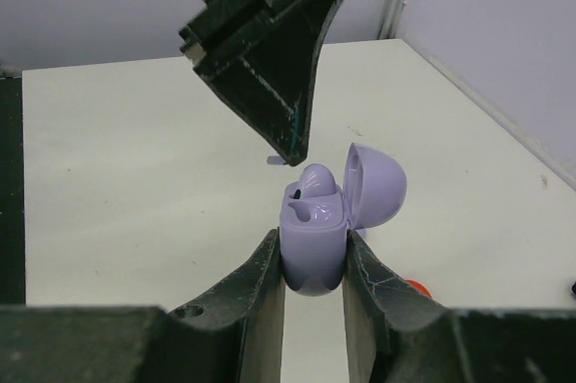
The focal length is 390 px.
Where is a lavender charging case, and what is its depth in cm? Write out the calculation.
Position in the image: (319, 213)
Endpoints: (283, 272), (380, 152)
Span in pixels = √((380 - 283)² + (272 - 152)²) = 154 px
Physical span ≈ 4.7 cm
Distance = focal length · physical span / span in pixels = 390 · 4.7 / 154 = 11.9 cm
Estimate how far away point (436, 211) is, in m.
0.511
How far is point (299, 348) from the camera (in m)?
0.361
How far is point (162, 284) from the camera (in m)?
0.382
